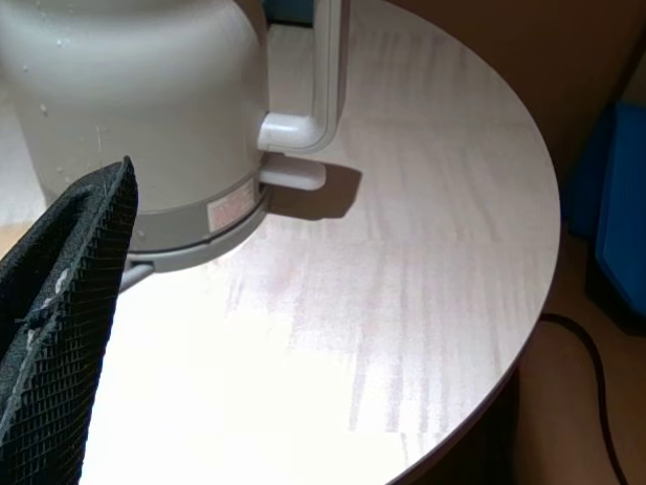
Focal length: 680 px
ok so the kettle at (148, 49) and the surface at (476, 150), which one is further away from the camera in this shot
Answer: surface at (476, 150)
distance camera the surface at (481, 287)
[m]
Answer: 0.396
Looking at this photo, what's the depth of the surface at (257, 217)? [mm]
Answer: 428
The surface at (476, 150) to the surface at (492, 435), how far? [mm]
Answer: 389
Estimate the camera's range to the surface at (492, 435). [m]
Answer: 0.745
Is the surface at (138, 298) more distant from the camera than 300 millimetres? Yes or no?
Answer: yes
